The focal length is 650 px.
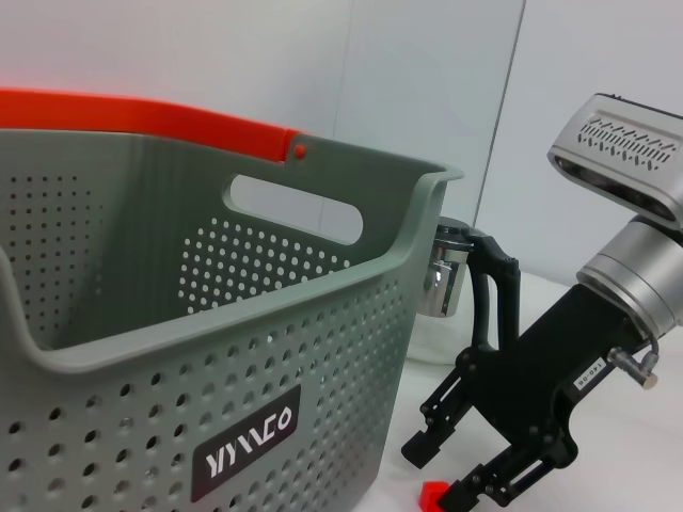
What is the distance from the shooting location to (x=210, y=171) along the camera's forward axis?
456mm

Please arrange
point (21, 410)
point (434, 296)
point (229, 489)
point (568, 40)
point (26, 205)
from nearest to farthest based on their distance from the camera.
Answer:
point (21, 410) < point (229, 489) < point (26, 205) < point (434, 296) < point (568, 40)

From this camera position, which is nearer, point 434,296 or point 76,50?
point 76,50

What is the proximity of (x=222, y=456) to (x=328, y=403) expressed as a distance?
2.71 inches

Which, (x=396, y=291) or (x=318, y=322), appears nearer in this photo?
(x=318, y=322)

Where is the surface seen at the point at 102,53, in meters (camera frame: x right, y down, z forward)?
(-0.151, -0.135, 0.429)

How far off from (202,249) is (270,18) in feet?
0.68

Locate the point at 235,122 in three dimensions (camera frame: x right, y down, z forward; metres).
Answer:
(-0.067, -0.094, 0.443)

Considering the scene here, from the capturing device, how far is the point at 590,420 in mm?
524

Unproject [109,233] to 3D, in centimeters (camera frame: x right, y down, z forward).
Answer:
(-15.9, -1.9, 46.1)

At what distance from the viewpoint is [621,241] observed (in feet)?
1.15

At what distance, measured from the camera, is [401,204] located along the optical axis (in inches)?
15.06

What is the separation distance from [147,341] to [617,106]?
0.27 metres

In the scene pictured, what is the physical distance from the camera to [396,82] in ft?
2.33

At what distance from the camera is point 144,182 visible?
465 millimetres

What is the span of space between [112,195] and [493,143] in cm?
63.8

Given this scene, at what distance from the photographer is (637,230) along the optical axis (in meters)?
0.35

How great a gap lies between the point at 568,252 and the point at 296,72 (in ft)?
1.71

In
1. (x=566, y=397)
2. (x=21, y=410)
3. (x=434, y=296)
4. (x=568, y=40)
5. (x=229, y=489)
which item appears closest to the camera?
(x=21, y=410)

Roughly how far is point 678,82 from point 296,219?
524mm

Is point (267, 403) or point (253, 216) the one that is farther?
point (253, 216)

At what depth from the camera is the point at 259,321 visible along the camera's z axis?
0.698 feet

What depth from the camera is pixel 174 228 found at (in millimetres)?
472
